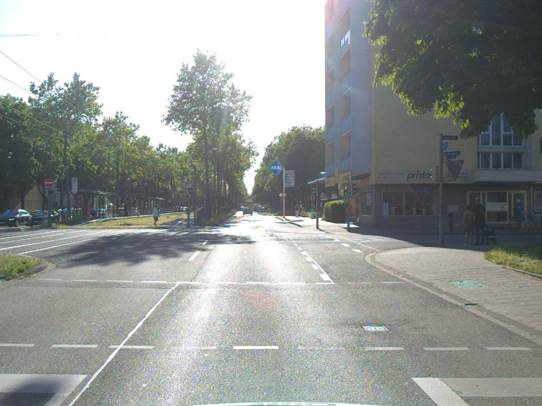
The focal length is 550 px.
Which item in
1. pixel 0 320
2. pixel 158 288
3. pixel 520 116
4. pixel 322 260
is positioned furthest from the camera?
pixel 520 116

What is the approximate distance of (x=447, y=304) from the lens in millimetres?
8575

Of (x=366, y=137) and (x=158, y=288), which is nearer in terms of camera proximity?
(x=158, y=288)

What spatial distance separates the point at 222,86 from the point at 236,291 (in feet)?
131

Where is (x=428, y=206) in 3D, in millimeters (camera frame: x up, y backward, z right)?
(-226, -42372, 12111)

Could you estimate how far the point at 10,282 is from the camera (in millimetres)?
10329

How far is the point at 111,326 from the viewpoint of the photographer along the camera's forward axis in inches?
271

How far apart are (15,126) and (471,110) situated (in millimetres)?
63010

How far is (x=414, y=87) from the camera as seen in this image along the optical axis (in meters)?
13.5

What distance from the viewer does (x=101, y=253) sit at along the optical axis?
16.8 meters

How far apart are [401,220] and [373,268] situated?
27994mm

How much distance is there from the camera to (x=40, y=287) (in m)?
9.89

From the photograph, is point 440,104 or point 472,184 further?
point 472,184

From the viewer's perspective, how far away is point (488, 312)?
804 centimetres

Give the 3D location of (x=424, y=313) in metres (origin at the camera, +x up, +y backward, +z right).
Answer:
(-1.51, -7.88, 2.21)

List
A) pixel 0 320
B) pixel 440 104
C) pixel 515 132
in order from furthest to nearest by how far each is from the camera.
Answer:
pixel 515 132
pixel 440 104
pixel 0 320

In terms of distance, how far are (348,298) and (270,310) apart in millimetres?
1628

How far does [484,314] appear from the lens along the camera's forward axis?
314 inches

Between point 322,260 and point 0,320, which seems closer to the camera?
point 0,320

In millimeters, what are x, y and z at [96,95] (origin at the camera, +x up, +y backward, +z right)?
(8452, -45062, -14476)

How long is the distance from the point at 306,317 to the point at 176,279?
14.3ft

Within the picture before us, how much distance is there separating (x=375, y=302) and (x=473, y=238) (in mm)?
14121

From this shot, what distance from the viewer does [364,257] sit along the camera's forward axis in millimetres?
16256
